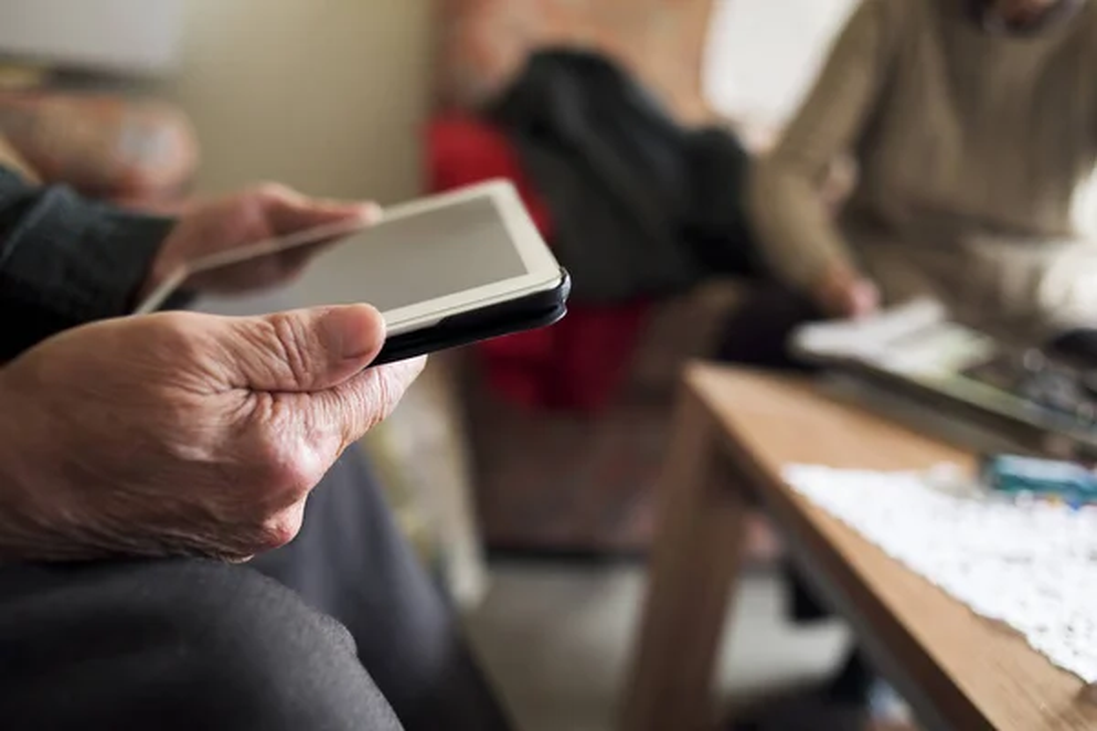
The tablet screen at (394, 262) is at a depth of 611 millimetres.
